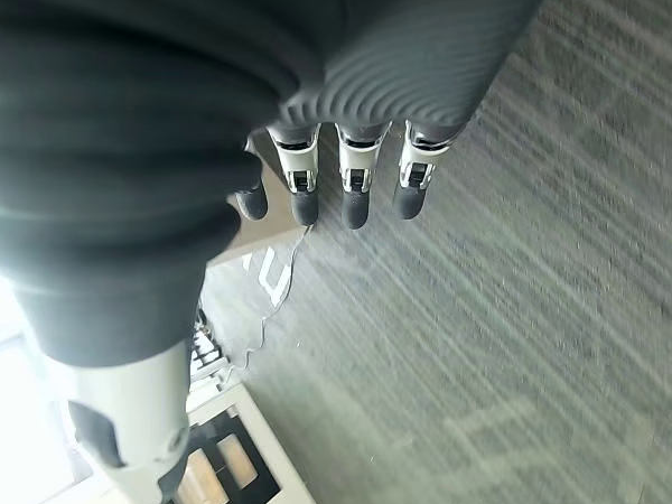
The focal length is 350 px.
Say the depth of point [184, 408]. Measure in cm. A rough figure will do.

About 7 centimeters.

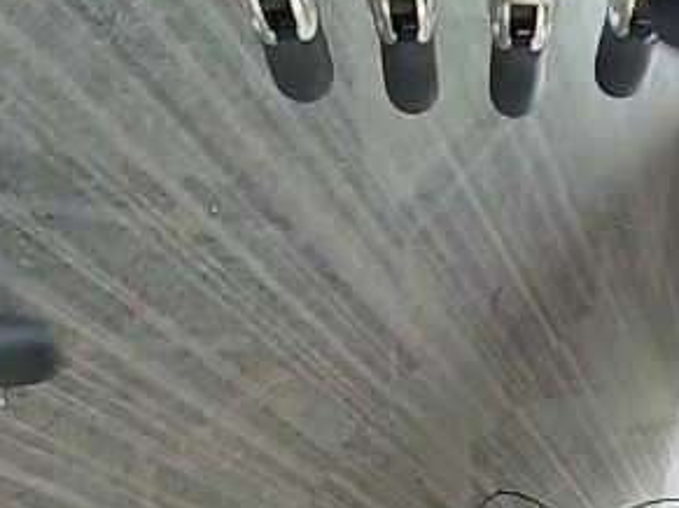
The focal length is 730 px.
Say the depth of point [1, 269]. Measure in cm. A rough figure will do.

About 72 centimeters.

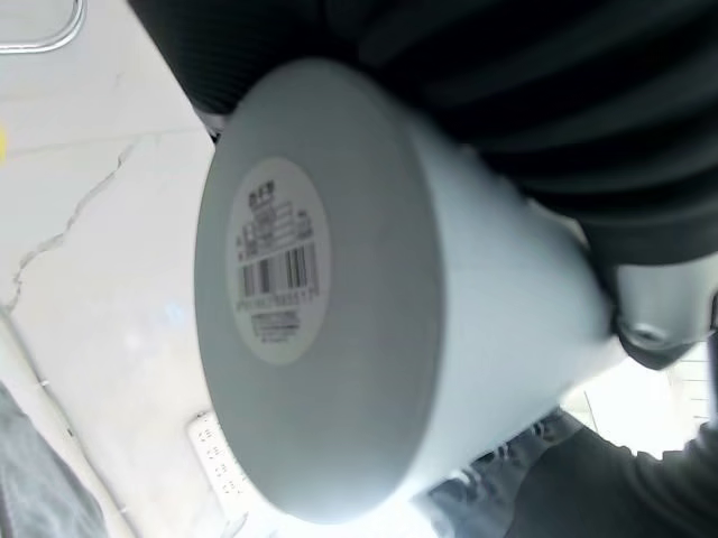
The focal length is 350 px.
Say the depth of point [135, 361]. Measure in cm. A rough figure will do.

About 64 centimeters.

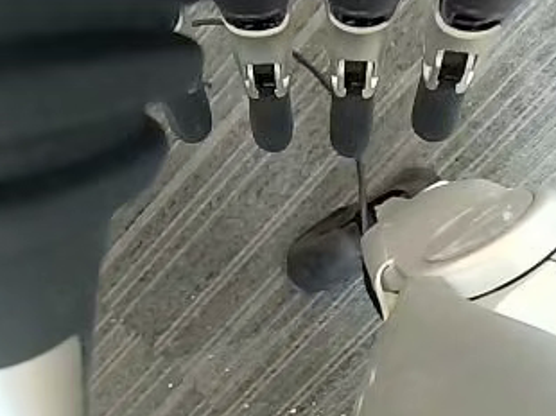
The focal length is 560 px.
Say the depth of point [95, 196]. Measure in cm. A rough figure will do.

About 7 centimeters.

